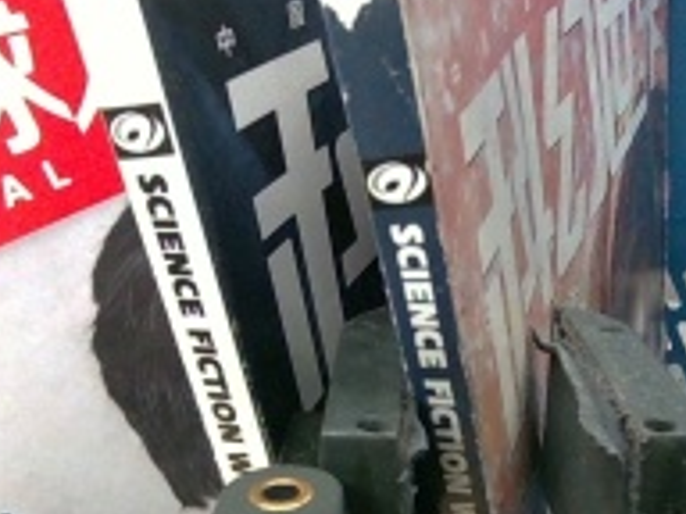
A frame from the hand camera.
- point [498, 112] depth from viewpoint: 9.8 cm.
- viewer distance to point [12, 455]: 15.0 cm.
- point [66, 419] z distance from camera: 15.9 cm.
- camera-nearest of point [44, 387] and point [669, 73]: Point [44, 387].
- depth of point [26, 373]: 15.5 cm.
